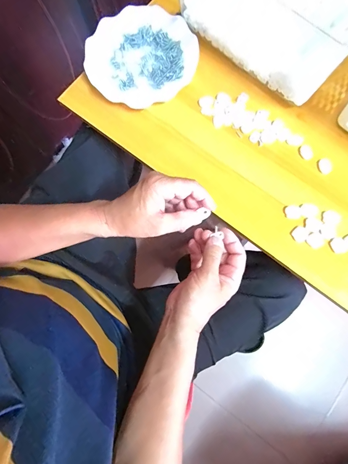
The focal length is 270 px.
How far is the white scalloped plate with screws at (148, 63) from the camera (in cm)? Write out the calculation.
Edge pixels: (84, 57), (199, 57)
Actual size ≈ 19.2 cm
Apparent size = 199 - 84 = 115 px
Distance = focal length × actual size / apparent size = 270 × 19.2 / 115 = 45.1 cm
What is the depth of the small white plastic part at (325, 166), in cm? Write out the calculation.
Edge pixels: (324, 158), (324, 174)
Actual size ≈ 2.6 cm
Apparent size = 174 - 158 = 16 px
Distance = focal length × actual size / apparent size = 270 × 2.6 / 16 = 43.9 cm
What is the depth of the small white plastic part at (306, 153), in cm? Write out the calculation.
Edge pixels: (305, 144), (305, 160)
Actual size ≈ 2.5 cm
Apparent size = 160 - 144 = 16 px
Distance = focal length × actual size / apparent size = 270 × 2.5 / 16 = 42.2 cm
